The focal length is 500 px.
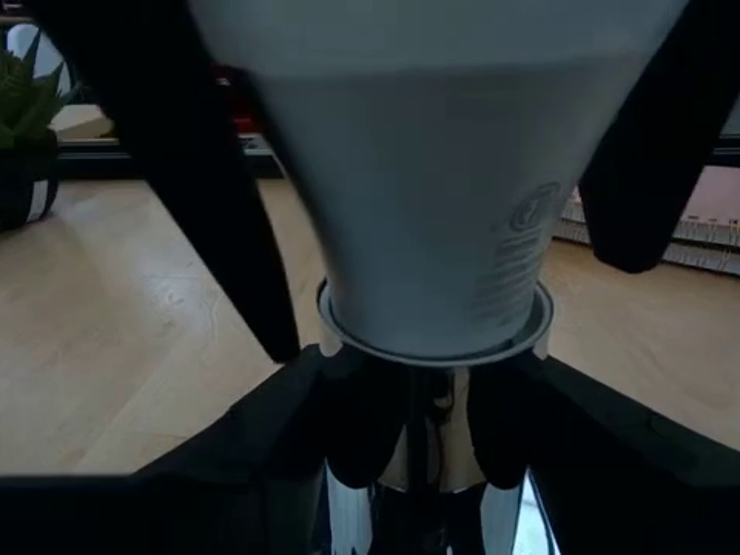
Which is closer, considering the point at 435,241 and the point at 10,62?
the point at 435,241

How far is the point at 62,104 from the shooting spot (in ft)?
1.115

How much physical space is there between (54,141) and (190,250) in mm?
147

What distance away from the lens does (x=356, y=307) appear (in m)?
0.075

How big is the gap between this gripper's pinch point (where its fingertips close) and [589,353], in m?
0.119

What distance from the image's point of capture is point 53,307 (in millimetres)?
242

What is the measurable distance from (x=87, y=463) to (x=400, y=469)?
0.120m

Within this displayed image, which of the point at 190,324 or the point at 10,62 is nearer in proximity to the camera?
the point at 190,324

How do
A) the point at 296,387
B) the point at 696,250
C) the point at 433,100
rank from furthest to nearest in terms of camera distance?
1. the point at 696,250
2. the point at 296,387
3. the point at 433,100

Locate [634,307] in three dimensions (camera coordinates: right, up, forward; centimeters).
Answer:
(12.1, -1.4, 22.6)

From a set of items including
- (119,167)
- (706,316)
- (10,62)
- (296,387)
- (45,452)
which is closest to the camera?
(296,387)

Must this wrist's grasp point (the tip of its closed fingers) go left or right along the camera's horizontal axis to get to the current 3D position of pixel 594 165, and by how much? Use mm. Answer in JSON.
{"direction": "right", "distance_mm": 27}

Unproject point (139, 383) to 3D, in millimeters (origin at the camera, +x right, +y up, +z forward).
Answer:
(-88, -40, 190)

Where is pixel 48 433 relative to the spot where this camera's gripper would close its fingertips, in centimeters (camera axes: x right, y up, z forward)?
(-12.0, -3.3, 5.9)

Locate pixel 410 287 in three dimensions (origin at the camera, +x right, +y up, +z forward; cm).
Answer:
(0.6, -0.1, 6.8)

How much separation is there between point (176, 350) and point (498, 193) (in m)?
0.182

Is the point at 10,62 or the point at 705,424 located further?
the point at 10,62

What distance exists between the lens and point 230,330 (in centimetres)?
22.0

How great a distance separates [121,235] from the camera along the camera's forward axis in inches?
12.63

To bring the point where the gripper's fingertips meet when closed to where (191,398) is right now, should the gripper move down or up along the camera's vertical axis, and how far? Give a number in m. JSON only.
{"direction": "down", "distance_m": 0.024}

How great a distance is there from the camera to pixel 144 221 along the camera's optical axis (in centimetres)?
34.2

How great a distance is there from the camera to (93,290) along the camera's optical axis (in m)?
0.256

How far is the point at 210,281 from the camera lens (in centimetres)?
26.0

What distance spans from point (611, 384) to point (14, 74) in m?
0.370

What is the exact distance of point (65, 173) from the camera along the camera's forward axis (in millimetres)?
447

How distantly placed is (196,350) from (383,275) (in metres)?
0.160

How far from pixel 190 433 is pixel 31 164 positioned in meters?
0.263
